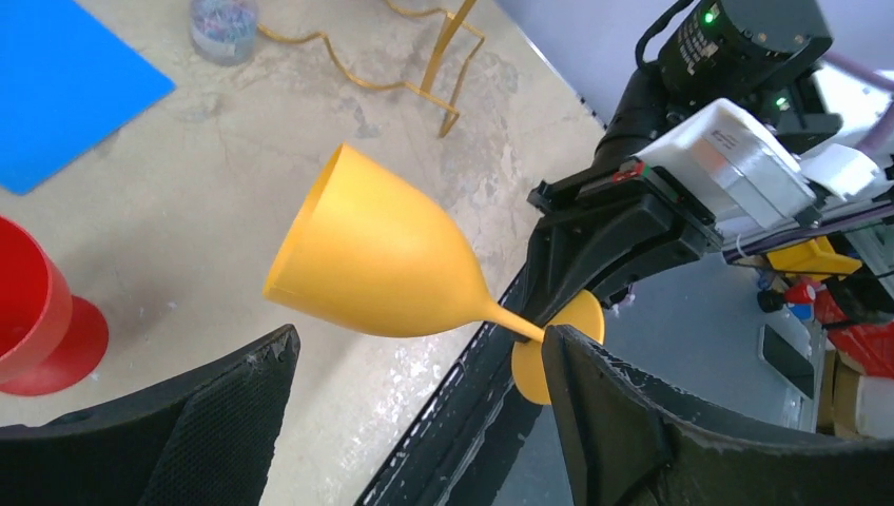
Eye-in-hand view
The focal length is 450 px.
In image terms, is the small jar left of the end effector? yes
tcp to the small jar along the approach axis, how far 36 centimetres
